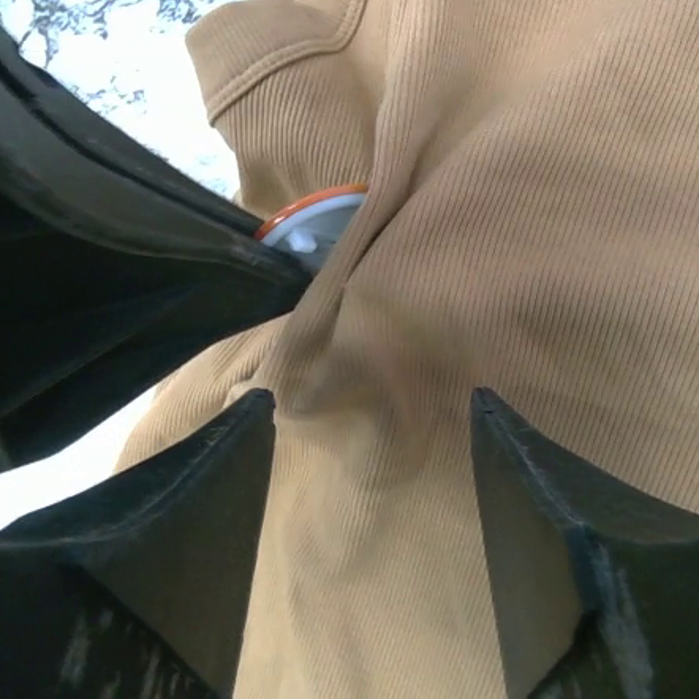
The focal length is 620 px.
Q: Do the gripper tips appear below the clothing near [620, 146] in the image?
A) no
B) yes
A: B
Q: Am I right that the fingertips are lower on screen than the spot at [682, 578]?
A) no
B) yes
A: A
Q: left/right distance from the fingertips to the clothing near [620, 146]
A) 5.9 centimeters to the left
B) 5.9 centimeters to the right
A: B
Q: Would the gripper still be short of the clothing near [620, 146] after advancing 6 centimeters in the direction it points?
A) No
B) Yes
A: A
